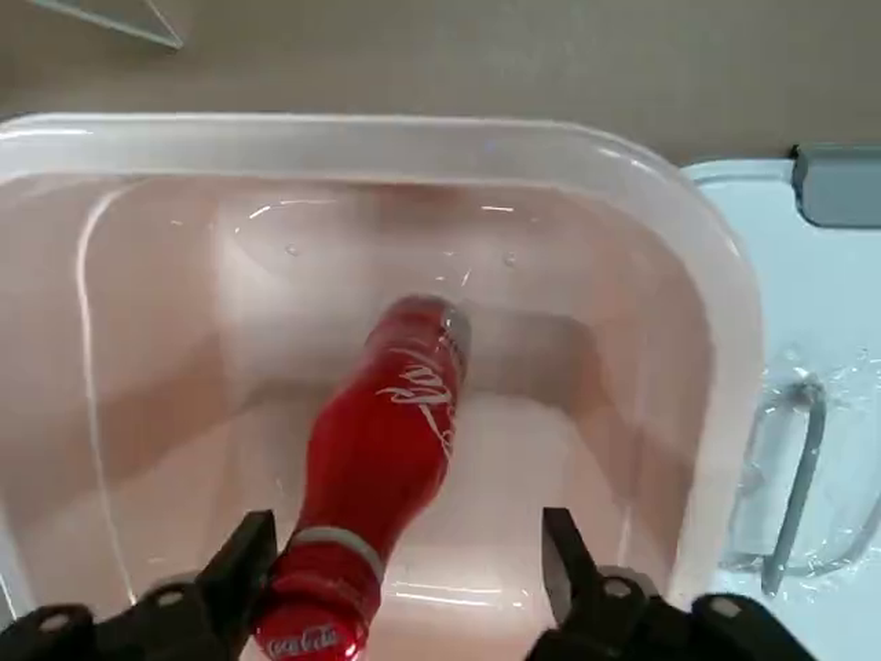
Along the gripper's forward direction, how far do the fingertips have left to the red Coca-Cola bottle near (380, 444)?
About 14mm

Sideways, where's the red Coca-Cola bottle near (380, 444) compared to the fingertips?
Left: 11mm

